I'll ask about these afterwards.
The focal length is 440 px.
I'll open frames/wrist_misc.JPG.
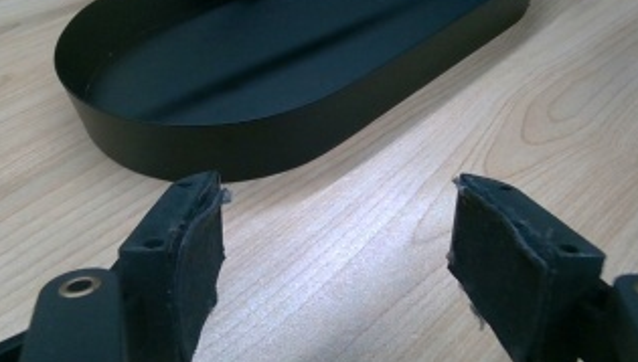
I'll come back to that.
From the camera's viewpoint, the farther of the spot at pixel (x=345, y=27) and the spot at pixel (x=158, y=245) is the spot at pixel (x=345, y=27).
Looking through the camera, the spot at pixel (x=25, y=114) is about 211 mm away.
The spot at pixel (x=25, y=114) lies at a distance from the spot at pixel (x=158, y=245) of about 190 mm.
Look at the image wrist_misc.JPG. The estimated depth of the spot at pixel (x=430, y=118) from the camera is 204 mm.
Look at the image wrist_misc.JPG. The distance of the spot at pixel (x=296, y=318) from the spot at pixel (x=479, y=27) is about 175 mm.
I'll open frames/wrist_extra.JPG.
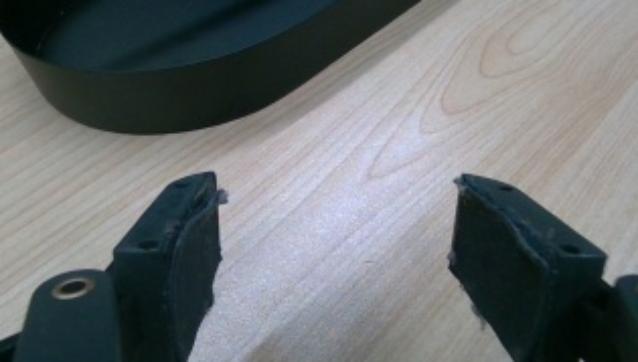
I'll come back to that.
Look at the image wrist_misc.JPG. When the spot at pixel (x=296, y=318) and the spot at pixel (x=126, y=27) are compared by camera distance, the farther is the spot at pixel (x=126, y=27).
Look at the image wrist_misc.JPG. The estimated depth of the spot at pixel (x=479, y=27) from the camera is 227 mm.
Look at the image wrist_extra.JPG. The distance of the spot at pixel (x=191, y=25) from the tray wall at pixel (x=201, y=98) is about 77 mm.
